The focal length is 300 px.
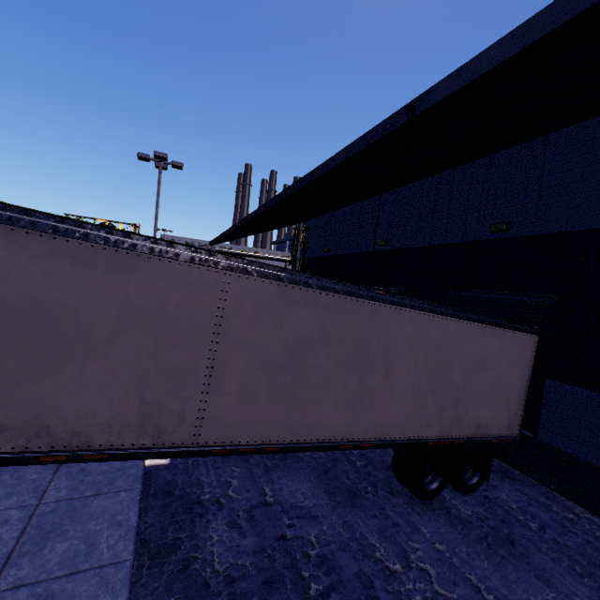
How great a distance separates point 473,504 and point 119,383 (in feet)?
24.1

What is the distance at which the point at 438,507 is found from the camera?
20.1 ft

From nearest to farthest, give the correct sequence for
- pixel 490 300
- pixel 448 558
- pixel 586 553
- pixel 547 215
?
1. pixel 448 558
2. pixel 586 553
3. pixel 547 215
4. pixel 490 300

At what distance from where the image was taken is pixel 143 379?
385 centimetres

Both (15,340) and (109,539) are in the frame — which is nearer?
(15,340)

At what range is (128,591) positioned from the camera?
10.2 ft

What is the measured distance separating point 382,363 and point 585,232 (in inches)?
226

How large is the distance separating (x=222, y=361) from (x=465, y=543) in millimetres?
5340

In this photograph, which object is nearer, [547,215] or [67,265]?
[67,265]

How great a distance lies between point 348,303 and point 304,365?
4.10ft

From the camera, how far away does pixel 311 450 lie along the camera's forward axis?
4.95 meters

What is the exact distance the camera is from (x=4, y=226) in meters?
3.18

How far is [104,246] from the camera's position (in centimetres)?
355

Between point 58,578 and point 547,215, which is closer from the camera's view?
point 58,578

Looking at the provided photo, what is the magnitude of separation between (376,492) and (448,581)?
6.35 feet

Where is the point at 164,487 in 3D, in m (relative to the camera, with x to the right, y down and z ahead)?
(-2.43, 3.37, 5.37)

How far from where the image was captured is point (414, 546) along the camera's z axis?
5.00m

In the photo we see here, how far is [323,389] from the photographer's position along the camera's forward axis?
4953 mm

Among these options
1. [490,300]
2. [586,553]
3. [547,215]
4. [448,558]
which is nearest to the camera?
[448,558]

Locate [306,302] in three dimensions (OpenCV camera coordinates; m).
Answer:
(0.10, 0.04, 4.68)

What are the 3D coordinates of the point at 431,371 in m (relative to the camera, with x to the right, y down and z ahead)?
(2.60, 1.42, 5.93)

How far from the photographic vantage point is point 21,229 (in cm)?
324

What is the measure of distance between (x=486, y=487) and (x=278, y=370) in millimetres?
6381
